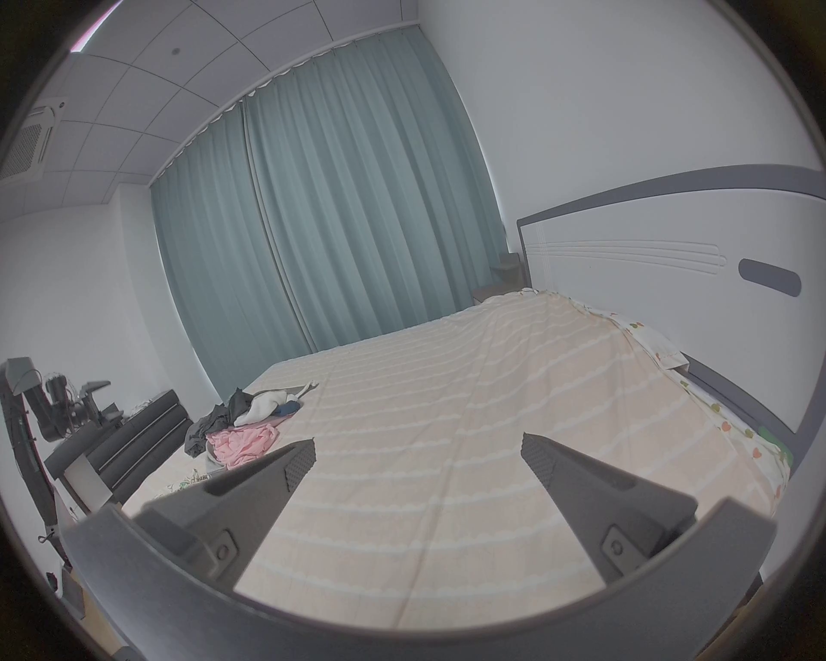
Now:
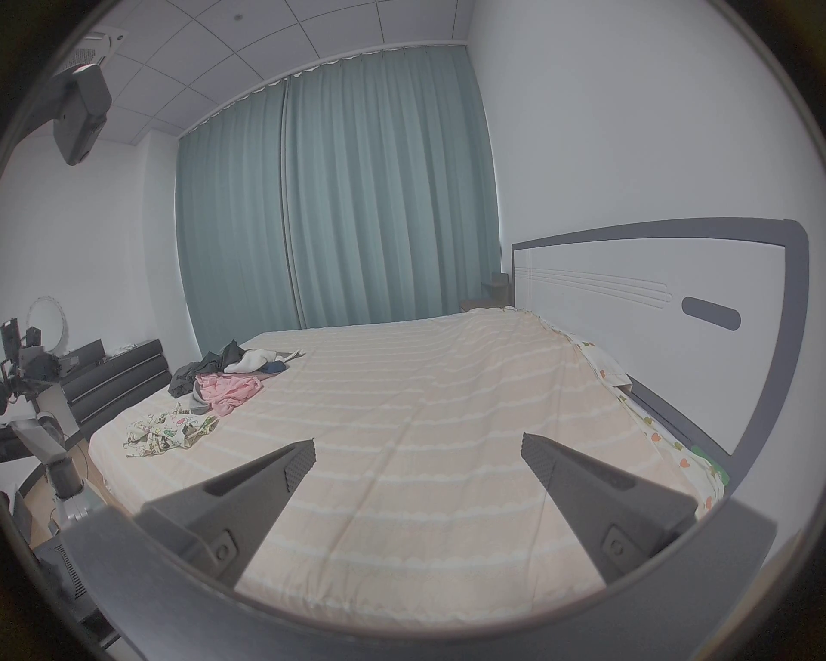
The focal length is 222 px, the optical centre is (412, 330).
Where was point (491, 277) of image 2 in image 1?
[499, 259]
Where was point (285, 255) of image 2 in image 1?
[279, 280]
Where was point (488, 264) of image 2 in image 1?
[494, 245]
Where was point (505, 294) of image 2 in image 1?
[519, 275]
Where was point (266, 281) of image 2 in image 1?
[266, 310]
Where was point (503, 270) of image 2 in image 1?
[512, 249]
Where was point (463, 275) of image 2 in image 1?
[469, 263]
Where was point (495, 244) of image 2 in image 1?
[497, 223]
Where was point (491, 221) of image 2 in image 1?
[488, 199]
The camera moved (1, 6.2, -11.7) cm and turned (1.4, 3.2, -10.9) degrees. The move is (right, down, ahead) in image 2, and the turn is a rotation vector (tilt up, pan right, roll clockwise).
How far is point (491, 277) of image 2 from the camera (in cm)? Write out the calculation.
Same point in image 1: (499, 259)
Lens distortion: small
With the camera's turn undone = (499, 259) rotated by (-1.4, -3.2, 10.9) degrees = (495, 282)
Disparity in y = 282 − 277 = 5 px, too small to triangulate
Depth ≈ 175.8 cm
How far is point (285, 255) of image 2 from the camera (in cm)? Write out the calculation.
Same point in image 1: (279, 280)
Lens distortion: too large to triangulate
Depth ≈ 169.6 cm
